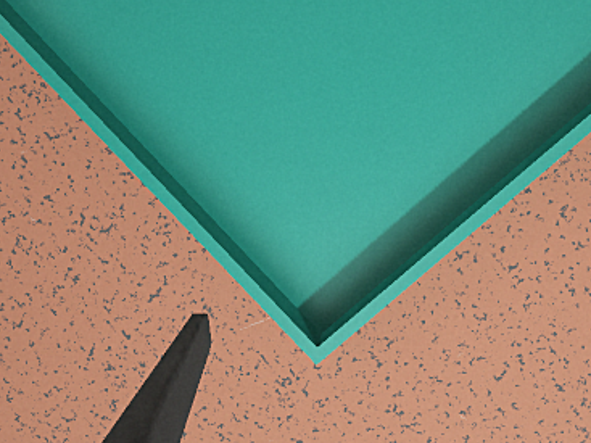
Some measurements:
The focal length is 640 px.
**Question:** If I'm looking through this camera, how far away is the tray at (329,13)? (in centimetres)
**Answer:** I'd estimate 33.0 centimetres.

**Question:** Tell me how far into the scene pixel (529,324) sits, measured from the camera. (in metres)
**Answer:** It's about 0.353 metres away.

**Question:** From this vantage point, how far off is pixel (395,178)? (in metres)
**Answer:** Depth: 0.343 metres.

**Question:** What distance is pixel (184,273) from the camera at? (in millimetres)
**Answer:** 377 millimetres.

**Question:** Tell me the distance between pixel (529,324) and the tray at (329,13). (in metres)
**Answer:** They're about 0.203 metres apart.

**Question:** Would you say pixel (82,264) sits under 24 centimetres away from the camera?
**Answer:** No.

